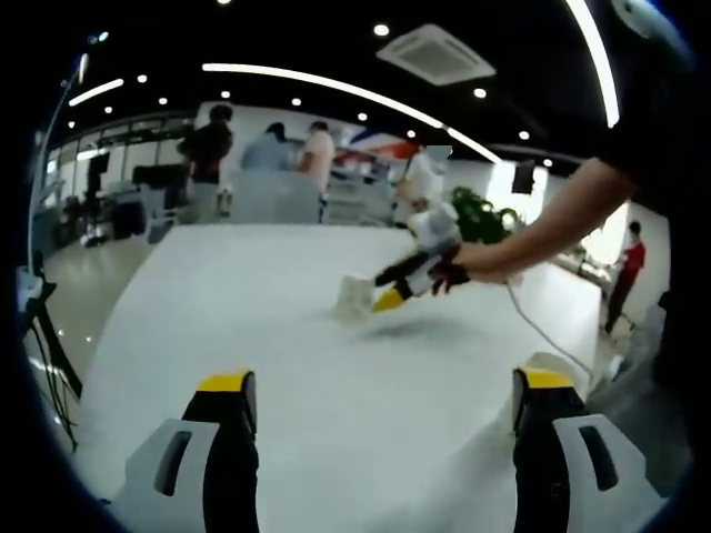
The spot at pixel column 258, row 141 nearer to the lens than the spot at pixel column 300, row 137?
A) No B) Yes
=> B) Yes
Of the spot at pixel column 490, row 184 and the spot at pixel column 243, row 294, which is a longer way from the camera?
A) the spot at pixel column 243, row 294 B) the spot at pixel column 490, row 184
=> B) the spot at pixel column 490, row 184
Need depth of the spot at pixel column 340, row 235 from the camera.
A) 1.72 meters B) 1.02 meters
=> B) 1.02 meters
